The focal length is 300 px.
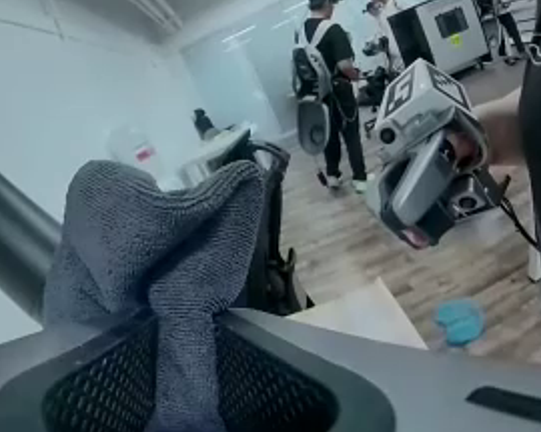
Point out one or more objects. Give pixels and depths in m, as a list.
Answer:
- cloth [167,303]: 0.098 m

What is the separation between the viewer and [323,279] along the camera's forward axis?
1898mm

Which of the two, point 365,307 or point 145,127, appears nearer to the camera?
point 365,307

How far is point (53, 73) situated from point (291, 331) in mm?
2000

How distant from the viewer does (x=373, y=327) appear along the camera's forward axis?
0.57 metres

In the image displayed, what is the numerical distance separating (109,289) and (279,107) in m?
5.48

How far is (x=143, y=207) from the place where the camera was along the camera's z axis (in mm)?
92

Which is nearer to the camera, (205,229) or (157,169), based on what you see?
(205,229)

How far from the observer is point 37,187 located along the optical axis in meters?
1.03

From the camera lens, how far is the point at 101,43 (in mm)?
2198

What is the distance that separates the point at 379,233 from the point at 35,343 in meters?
2.20

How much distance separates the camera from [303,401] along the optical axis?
77mm

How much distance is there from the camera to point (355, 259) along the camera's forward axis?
196.5cm

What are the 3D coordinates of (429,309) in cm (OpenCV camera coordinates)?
(76.1, 44.8, 145.1)

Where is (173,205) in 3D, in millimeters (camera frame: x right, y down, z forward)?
(-31, -3, 95)

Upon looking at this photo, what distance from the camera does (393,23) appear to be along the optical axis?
67.93 inches

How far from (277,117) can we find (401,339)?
515.7cm

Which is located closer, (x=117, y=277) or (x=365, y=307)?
(x=117, y=277)
